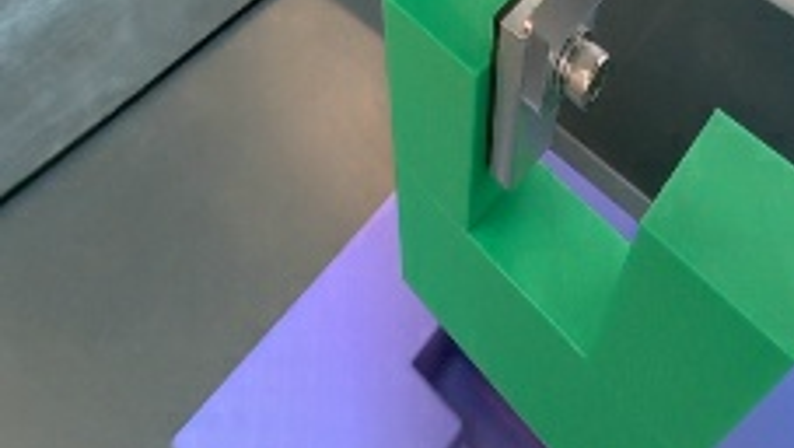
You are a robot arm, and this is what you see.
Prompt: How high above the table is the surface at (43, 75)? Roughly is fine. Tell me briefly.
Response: The surface at (43, 75) is 33 mm above the table.

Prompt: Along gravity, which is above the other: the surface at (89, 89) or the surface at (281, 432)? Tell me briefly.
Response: The one that's higher is the surface at (281, 432).

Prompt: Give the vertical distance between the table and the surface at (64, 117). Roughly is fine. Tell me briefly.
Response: Relative to the table, the height of the surface at (64, 117) is 15 mm.

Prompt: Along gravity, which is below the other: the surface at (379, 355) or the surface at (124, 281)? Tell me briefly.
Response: Of the surface at (379, 355) and the surface at (124, 281), the surface at (124, 281) is lower.

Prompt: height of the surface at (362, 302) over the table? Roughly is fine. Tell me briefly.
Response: The surface at (362, 302) is 54 mm above the table.

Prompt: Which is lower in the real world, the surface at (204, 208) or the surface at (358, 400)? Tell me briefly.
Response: The one that's lower is the surface at (204, 208).

